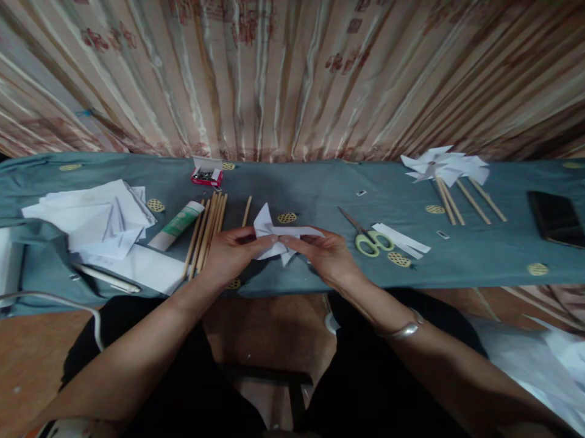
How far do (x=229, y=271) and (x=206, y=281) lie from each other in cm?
3.1

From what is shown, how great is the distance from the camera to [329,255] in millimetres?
247

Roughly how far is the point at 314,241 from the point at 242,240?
10.4 cm

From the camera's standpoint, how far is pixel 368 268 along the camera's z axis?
355 mm

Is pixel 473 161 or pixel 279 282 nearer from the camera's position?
pixel 279 282

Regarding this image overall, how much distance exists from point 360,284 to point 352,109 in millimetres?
746

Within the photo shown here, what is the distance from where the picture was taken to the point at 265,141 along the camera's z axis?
686 mm

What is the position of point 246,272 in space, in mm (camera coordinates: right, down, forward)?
(-73, 113, 297)

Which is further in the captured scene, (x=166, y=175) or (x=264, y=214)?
(x=166, y=175)

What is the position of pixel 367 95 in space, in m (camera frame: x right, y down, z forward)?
(0.221, -0.502, 0.673)

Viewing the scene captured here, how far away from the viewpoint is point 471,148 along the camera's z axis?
106.1cm

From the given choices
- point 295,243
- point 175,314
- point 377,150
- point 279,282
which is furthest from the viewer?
point 377,150

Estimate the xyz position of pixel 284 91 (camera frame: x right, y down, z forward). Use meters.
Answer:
(-0.027, -0.461, 0.555)

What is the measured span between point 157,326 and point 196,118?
767 millimetres

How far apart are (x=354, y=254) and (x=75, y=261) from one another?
449mm

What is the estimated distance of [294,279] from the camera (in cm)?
30.9

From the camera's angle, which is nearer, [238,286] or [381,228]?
[238,286]

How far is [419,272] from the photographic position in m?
0.376

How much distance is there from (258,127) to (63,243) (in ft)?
2.101

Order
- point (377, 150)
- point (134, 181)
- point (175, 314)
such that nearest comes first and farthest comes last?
point (175, 314) < point (134, 181) < point (377, 150)

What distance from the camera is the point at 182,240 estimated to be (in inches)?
11.81

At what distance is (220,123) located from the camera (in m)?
0.619

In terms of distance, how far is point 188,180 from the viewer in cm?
36.7
